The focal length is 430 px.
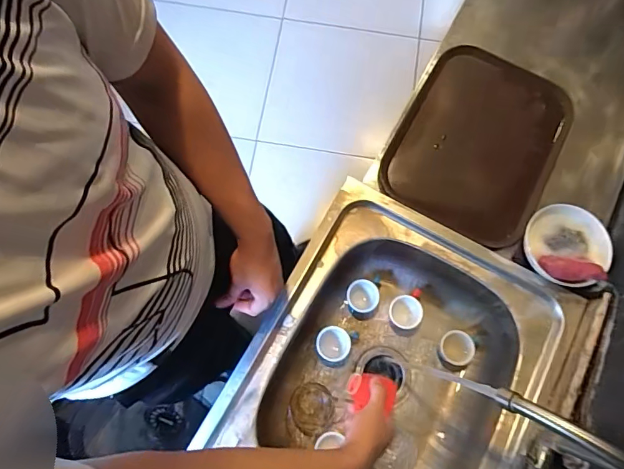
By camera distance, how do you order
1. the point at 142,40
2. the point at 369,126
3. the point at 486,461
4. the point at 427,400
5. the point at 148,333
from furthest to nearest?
the point at 369,126, the point at 427,400, the point at 486,461, the point at 148,333, the point at 142,40

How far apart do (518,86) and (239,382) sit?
799 millimetres

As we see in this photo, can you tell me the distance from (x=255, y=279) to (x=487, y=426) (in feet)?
1.63

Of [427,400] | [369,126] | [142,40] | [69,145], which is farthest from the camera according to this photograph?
[369,126]

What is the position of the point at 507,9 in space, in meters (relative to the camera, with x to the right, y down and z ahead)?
(0.423, -0.488, 0.918)

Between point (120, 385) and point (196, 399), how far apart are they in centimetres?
75.3

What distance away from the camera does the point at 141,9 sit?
354 mm

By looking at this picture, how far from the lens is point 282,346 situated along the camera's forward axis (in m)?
0.76

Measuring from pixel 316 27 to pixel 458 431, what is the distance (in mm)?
1618

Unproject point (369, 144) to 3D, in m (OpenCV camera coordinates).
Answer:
(0.261, -0.404, 1.930)

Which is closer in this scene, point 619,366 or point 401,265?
point 619,366

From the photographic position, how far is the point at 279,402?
828mm

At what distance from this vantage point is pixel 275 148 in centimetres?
166.5

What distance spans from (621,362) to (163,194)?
2.159ft

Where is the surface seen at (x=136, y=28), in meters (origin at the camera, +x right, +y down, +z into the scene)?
(-0.143, -0.168, 0.353)

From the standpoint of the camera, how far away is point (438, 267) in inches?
33.24

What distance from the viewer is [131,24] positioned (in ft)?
1.14

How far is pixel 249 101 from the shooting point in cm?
201.8

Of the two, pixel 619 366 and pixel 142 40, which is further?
pixel 619 366

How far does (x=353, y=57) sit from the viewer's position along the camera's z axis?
6.064 ft

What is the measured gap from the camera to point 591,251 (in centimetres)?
76.6

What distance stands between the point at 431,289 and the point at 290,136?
1.28m
